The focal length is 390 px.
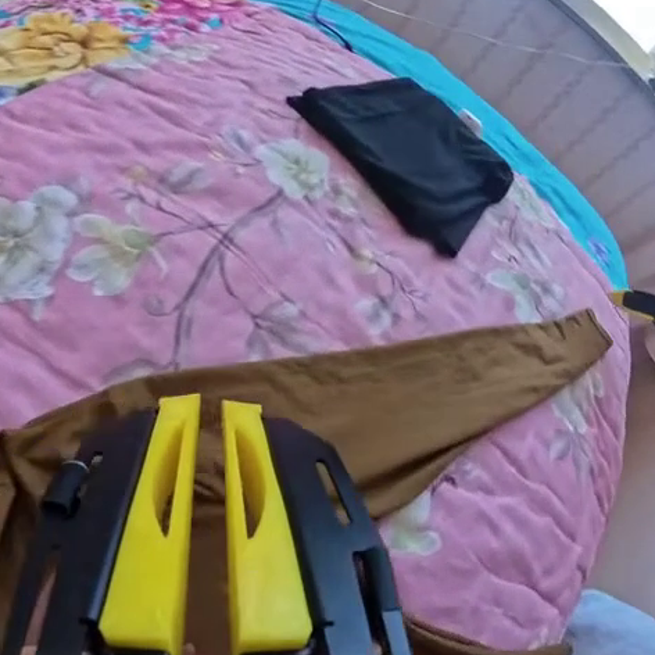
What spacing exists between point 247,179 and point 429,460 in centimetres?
27.9

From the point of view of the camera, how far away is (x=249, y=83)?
425 millimetres

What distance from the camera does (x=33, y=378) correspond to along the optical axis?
19.0 centimetres

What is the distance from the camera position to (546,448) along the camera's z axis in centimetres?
36.7

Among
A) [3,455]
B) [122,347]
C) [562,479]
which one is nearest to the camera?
[3,455]

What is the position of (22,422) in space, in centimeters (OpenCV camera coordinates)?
(-17.6, 5.1, 17.6)

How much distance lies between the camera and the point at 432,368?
1.102ft

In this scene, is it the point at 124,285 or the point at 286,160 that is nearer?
the point at 124,285

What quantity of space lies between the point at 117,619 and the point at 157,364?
0.199 metres

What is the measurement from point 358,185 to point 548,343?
0.280m

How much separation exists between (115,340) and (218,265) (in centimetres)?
9.6

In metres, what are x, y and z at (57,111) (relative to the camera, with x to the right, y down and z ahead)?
(-0.242, -0.228, 0.295)

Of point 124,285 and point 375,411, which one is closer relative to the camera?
point 124,285

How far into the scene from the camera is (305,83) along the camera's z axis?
0.470 metres

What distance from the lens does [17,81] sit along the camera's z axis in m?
0.298

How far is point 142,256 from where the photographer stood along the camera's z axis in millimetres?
258

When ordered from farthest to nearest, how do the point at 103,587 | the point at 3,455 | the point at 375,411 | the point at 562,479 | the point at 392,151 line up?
the point at 392,151 > the point at 562,479 > the point at 375,411 > the point at 3,455 > the point at 103,587

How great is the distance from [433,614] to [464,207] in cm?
41.5

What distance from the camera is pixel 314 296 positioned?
12.32 inches

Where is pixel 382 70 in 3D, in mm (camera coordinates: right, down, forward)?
(115, -430, 601)

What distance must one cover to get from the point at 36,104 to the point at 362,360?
39.8cm

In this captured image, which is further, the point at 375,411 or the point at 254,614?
the point at 375,411

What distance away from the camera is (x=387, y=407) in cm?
29.7
